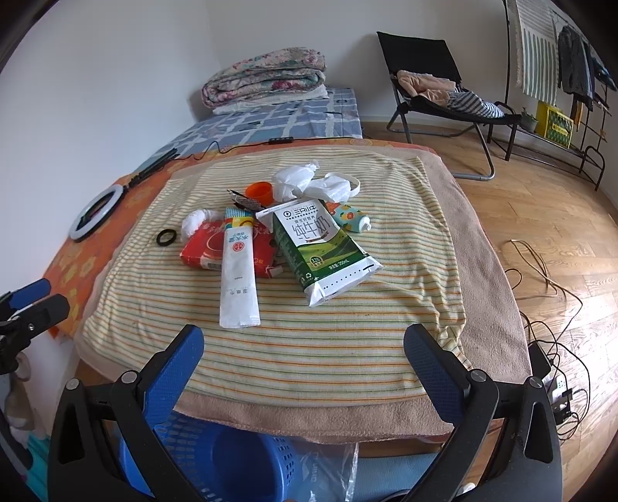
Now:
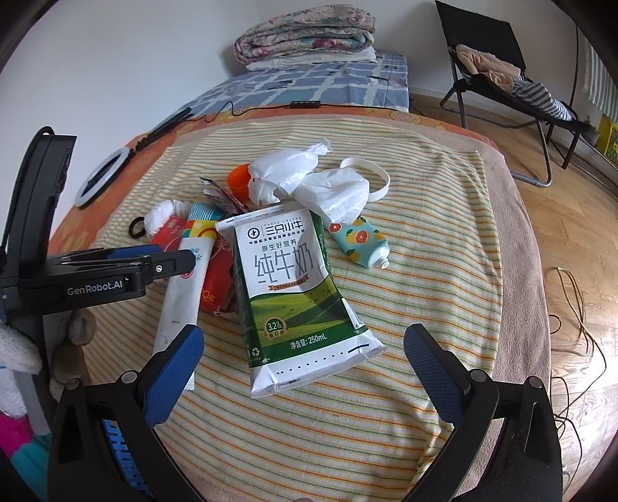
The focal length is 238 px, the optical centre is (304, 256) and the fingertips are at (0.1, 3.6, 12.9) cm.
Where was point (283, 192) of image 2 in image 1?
[298, 191]
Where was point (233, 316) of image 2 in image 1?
[278, 271]
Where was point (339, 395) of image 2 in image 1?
[364, 302]
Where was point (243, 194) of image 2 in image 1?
[265, 199]
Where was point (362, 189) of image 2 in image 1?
[347, 185]
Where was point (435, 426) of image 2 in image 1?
[433, 308]
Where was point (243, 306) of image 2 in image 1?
[293, 252]
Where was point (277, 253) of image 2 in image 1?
[304, 223]
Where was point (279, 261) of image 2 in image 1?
[307, 227]
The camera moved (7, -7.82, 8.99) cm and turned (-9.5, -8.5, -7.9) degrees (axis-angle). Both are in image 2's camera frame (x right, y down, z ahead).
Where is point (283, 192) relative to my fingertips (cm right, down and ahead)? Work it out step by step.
In image 1: (298, 191)
Lens distortion: small
With the camera's turn undone = (298, 191) rotated by (9.5, 8.5, 7.9) degrees = (347, 148)
Parallax in x = 347 - 283 = 64 px
Pixels from centre = 347 - 304 = 43 px
Depth = (focal length · move right - pixels from centre · move ahead) / parallax = (238 · 7 - 43 · 8.99) / 64 = (1666 - 386.57) / 64 = 1279.43 / 64 = 20.0 cm
Right of the camera = (x - centre x) · depth / focal length = (283 - 304) · 20.0 / 238 = -1.8 cm
Down from the camera = (y - centre y) · depth / focal length = (192 - 256) · 20.0 / 238 = -5.4 cm
Offset = (right, down, depth) - fingertips = (-1.8, -5.4, 20.0) - (0.1, 3.6, 12.9) = (-1.9, -9.0, 7.1) cm
Between the fingers? no
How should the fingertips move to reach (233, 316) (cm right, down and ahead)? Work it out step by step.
In image 1: (278, 271)
Lens distortion: small
With the camera's turn undone = (278, 271) rotated by (9.5, 8.5, 7.9) degrees = (314, 230)
Parallax in y = 230 - 316 = -86 px
Pixels from centre = 230 - 256 = -26 px
Depth = (focal length · move down - pixels from centre · move ahead) / parallax = (238 · (-7.82) - (-26) · 8.99) / (-86) = (-1861.16 - (-233.74)) / (-86) = -1627.42 / (-86) = 18.9 cm
Right of the camera ≈ -6.0 cm
Down from the camera ≈ 5.0 cm
Offset = (right, down, depth) - fingertips = (-6.0, 5.0, 18.9) - (0.1, 3.6, 12.9) = (-6.1, 1.4, 6.0) cm
Between the fingers? no
